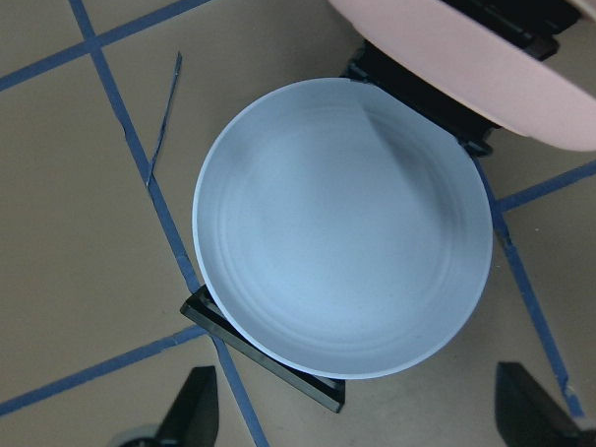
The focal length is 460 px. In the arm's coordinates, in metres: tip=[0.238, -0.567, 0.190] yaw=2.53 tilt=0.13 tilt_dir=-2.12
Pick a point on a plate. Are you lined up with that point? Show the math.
Plate: at (341, 223)
Spot straight below the gripper: (338, 293)
Gap right in the picture: about 0.003 m
Gap up in the picture: about 0.053 m
Picture right, in the arm's axes = (cos(yaw), sin(yaw)) = (cos(2.53), sin(2.53)) = (-0.819, 0.574)
Picture up, in the arm's axes = (-sin(yaw), cos(yaw)) = (-0.574, -0.819)
Move = gap right * picture right + gap up * picture up = 0.003 * (-0.819, 0.574) + 0.053 * (-0.574, -0.819) = (-0.033, -0.042) m
New position = tip + move = (0.238, -0.567) + (-0.033, -0.042) = (0.205, -0.609) m
Distance to move = sqrt((-0.033)^2 + (-0.042)^2) = 0.053 m
Lined up (within 0.02 m)? 0.053 >= 0.02, so no
